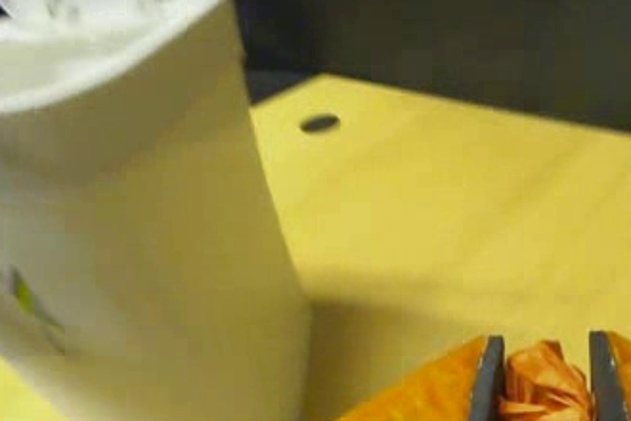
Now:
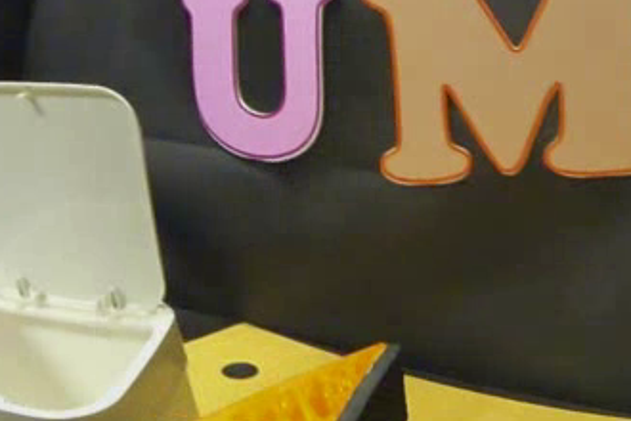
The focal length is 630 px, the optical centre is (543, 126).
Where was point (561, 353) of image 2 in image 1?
out of view
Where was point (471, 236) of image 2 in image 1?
out of view
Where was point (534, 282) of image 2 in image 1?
out of view
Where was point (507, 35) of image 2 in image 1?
out of view
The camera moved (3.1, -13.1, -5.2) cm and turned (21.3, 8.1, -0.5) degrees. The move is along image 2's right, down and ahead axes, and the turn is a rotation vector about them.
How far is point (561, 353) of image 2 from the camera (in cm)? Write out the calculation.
In image 1: out of view, so can't triangulate
Depth by eye: about 73.8 cm
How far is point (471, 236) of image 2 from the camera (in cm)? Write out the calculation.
In image 1: out of view, so can't triangulate
Depth by eye: about 76.0 cm
